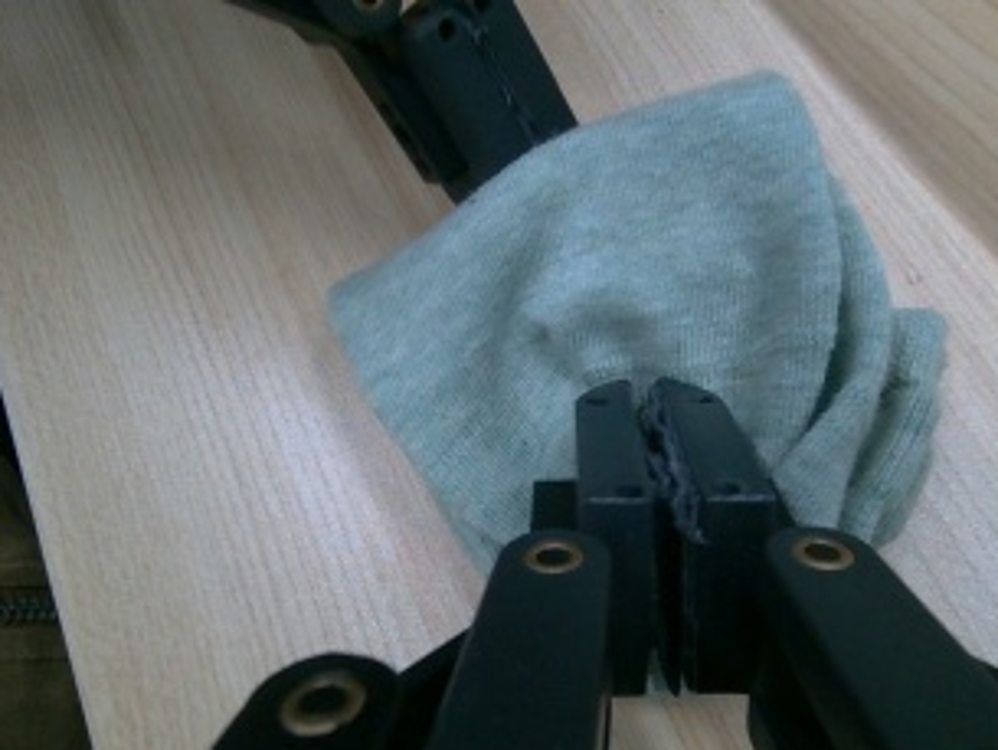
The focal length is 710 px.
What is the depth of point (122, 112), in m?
0.157
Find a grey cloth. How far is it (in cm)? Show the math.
Position in the image: (656, 253)
Edge pixels: (447, 514), (867, 241)
Size in the image = √((867 - 447)² + (514 - 241)²) = 501 px
Physical size ≈ 6.7 cm
Distance = focal length × physical size / size in the image = 710 × 6.7 / 501 = 9.5 cm
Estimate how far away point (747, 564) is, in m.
0.064
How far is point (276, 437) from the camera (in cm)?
12.8
